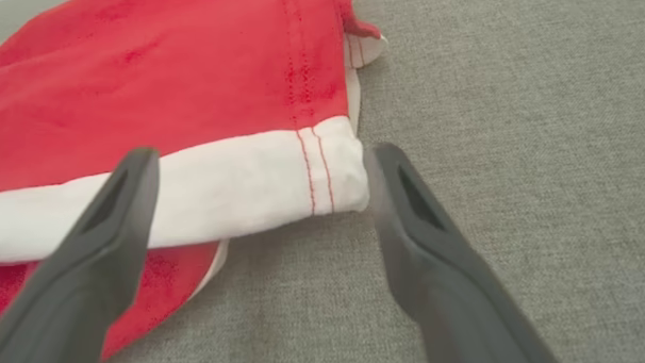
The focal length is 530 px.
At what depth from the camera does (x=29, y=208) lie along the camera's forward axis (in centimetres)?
16.9

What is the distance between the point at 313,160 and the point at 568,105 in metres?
0.110

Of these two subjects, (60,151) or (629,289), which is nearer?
(629,289)

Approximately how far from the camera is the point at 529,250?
16.9 cm

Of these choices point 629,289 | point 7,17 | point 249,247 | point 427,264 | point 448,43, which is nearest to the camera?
point 427,264

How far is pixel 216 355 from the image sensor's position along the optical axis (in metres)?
0.164

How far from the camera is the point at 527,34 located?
23.9cm

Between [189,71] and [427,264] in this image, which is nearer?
[427,264]

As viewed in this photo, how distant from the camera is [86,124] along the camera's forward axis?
0.197 metres

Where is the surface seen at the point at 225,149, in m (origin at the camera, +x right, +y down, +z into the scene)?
(-0.031, -0.010, 0.165)

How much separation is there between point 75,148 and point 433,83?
0.150 metres

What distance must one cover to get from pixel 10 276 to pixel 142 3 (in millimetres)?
136

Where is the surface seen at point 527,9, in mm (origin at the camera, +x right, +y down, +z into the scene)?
(99, -84, 254)

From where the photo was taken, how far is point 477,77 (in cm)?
22.4

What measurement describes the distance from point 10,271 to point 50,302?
124mm

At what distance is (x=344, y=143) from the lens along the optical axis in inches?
6.35

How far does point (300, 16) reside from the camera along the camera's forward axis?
20.1 cm

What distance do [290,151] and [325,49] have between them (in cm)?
4.9

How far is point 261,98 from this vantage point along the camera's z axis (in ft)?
0.599

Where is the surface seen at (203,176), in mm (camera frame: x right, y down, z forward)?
(-37, -2, 162)

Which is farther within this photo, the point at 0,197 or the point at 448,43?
the point at 448,43

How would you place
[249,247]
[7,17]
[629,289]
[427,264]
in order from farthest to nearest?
[7,17] → [249,247] → [629,289] → [427,264]
